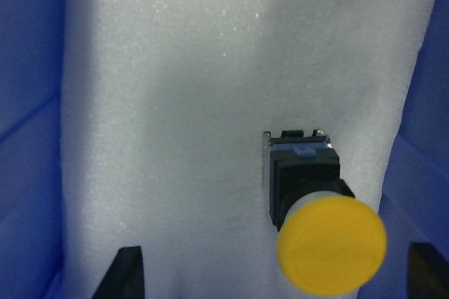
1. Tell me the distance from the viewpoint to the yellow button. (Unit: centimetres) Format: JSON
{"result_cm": 14.5}
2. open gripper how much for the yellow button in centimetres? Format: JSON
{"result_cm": 3.7}
